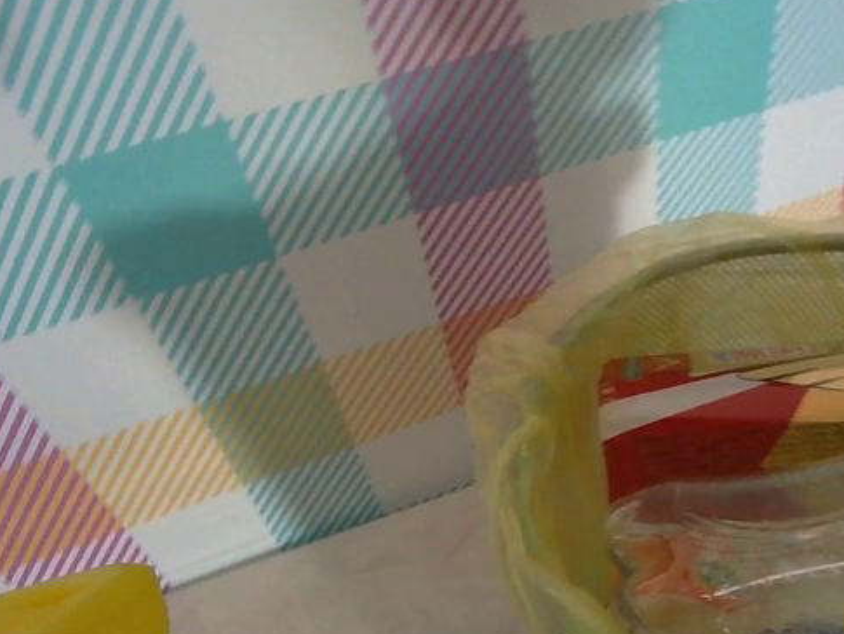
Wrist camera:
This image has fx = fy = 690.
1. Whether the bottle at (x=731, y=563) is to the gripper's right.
yes
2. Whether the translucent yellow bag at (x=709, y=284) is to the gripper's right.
yes
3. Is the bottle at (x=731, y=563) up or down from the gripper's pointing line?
down
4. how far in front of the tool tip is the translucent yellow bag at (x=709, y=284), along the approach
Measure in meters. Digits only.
0.233
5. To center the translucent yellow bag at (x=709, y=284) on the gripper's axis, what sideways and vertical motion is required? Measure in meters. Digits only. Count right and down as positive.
[0.099, 0.046]
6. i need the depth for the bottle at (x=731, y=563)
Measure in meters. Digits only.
0.227
